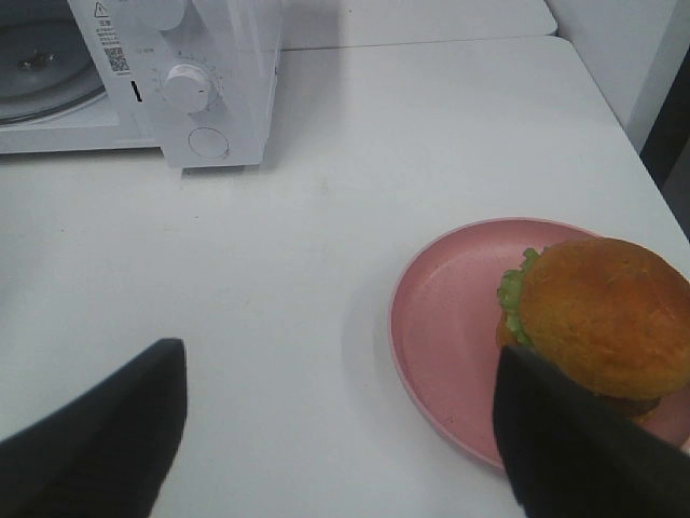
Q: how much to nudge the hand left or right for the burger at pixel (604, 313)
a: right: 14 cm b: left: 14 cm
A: a
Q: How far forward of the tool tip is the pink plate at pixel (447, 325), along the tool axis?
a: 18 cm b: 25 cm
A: b
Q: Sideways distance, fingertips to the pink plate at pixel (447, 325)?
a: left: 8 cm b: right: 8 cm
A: b
